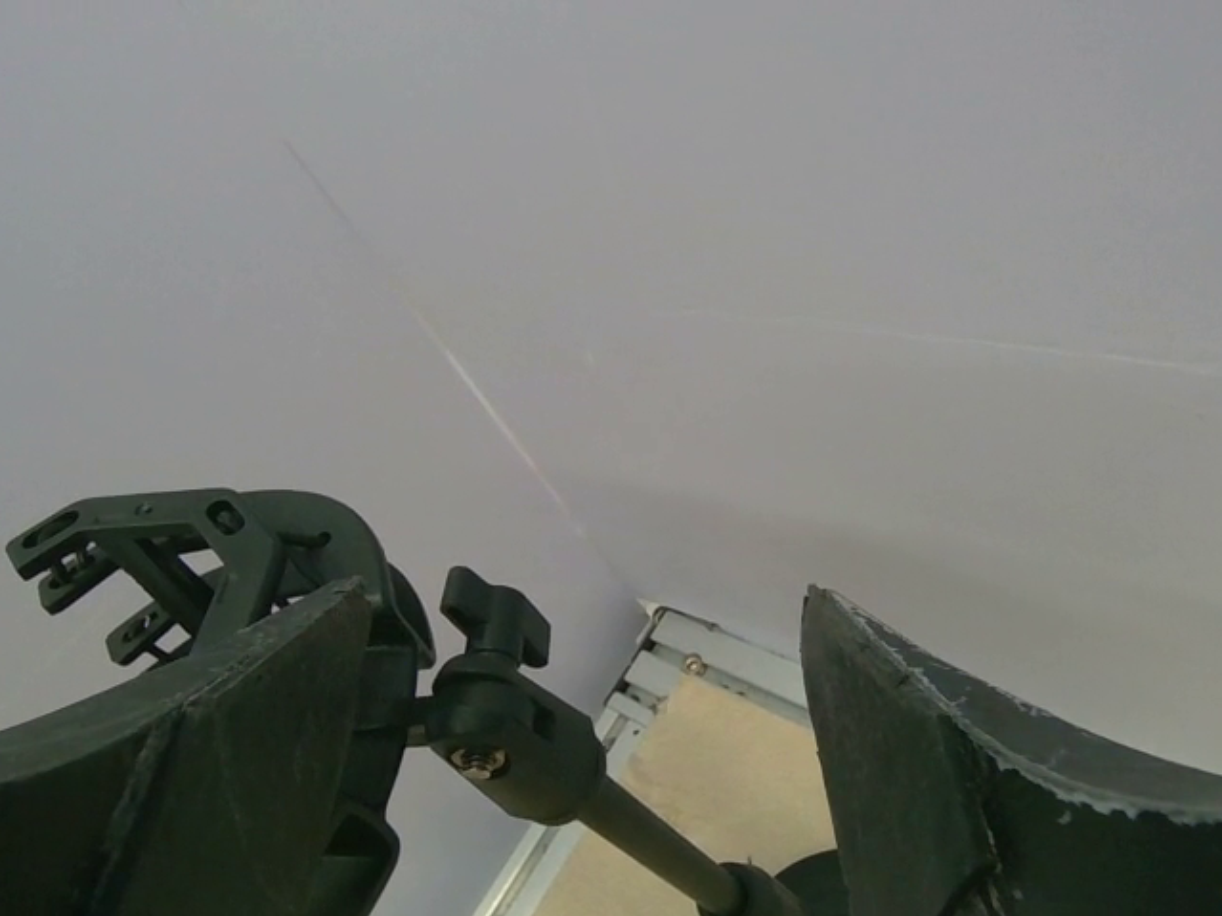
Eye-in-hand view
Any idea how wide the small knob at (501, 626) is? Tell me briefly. The real width of the small knob at (501, 626) is roughly 13 mm.
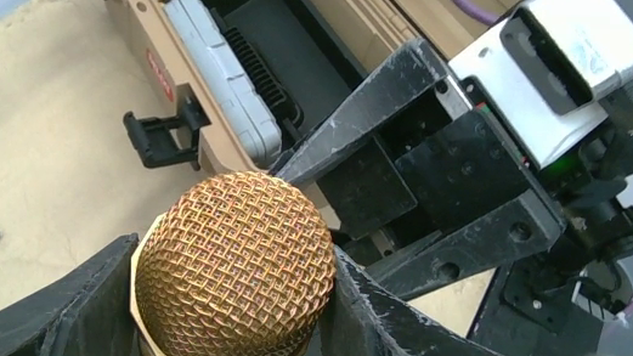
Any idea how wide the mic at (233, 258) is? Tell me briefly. The real width of the mic at (233, 258) is roughly 50 mm.
